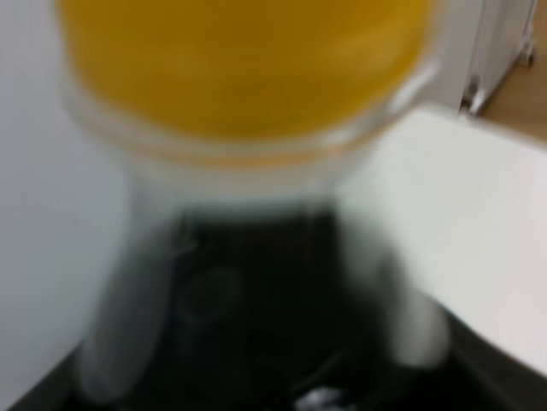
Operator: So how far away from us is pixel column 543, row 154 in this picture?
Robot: Pixel column 543, row 154 is at a depth of 0.438 meters.
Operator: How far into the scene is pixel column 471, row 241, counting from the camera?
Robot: Looking through the camera, pixel column 471, row 241 is about 0.366 meters away.
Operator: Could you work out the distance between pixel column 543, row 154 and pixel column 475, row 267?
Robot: Pixel column 475, row 267 lies at a distance from pixel column 543, row 154 of about 0.153 meters.
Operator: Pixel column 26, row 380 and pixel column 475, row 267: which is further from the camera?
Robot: Looking at pixel column 26, row 380 and pixel column 475, row 267, the one further back is pixel column 475, row 267.
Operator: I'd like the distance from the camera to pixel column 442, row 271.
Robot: The estimated depth of pixel column 442, row 271 from the camera is 0.345 meters.
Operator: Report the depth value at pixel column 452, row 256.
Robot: Seen from the camera, pixel column 452, row 256 lies at a depth of 0.356 meters.
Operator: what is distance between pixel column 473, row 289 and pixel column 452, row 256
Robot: The distance from pixel column 473, row 289 to pixel column 452, row 256 is 0.030 meters.
